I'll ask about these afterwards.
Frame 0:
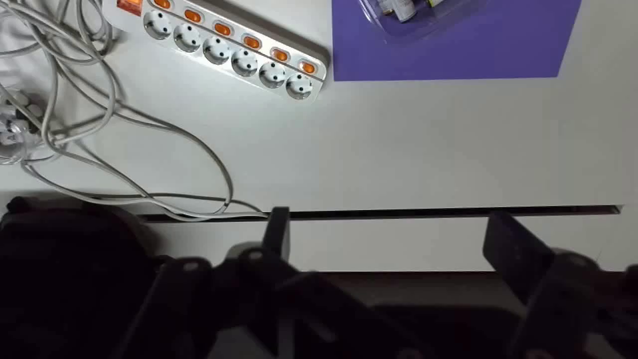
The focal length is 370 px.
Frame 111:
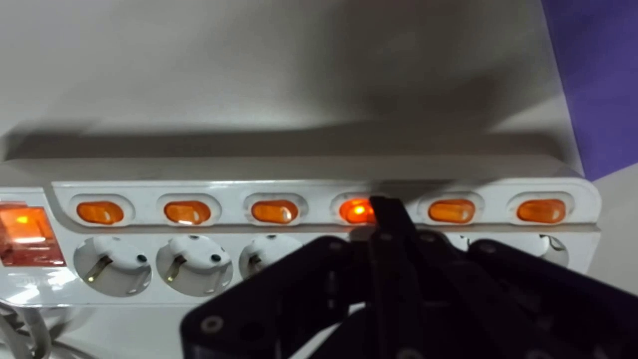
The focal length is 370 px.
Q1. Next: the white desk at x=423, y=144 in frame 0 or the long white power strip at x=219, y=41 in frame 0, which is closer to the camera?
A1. the long white power strip

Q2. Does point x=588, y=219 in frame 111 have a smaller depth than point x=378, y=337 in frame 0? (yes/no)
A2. no

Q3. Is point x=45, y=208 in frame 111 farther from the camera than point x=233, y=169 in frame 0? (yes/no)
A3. no

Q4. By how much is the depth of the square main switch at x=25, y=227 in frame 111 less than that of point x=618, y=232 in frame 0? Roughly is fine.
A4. 53 cm

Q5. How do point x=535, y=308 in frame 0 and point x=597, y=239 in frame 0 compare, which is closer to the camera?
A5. point x=535, y=308 in frame 0

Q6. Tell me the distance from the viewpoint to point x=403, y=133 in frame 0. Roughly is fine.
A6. 62 cm

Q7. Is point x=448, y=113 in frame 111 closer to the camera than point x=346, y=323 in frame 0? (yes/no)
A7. no

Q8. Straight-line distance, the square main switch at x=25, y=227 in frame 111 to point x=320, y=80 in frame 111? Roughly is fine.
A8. 16 cm

